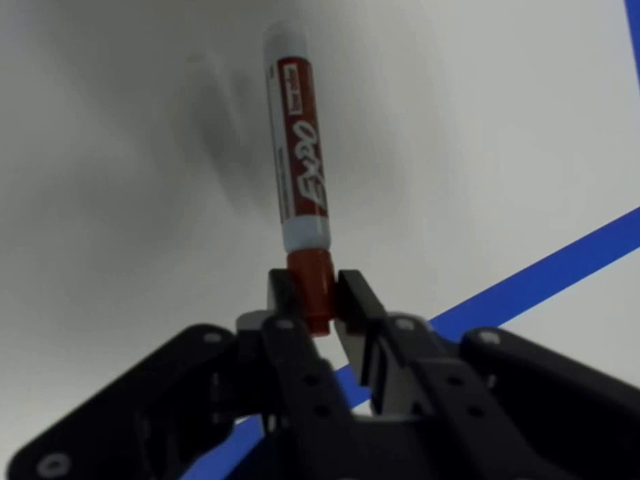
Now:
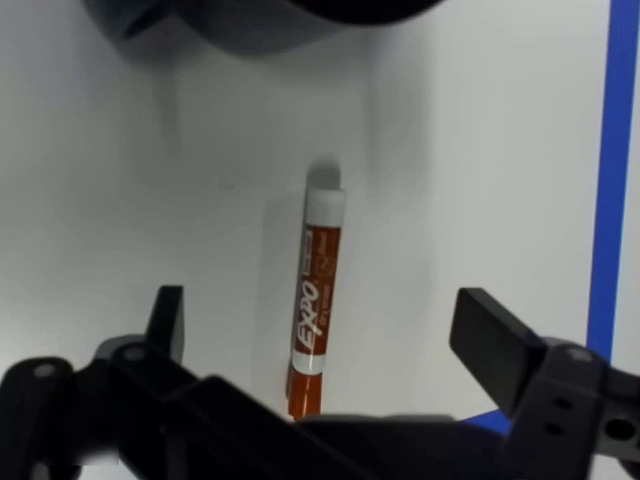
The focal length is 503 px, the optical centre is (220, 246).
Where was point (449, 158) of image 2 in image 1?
out of view
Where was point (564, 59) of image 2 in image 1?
out of view
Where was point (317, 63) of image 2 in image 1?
out of view
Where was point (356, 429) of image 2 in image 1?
on the gripper
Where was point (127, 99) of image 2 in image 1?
out of view
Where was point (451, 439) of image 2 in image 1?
on the gripper
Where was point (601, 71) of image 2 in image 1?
out of view
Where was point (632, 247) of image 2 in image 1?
out of view
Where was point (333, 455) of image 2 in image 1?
on the gripper
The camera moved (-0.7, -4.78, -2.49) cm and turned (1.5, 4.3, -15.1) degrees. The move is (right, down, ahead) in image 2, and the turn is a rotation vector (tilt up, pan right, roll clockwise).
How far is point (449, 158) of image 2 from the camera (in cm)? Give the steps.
Same point in image 1: out of view, so can't triangulate
Depth ≈ 26.3 cm
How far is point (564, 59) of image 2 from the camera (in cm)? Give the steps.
Same point in image 1: out of view, so can't triangulate
Depth ≈ 26.7 cm
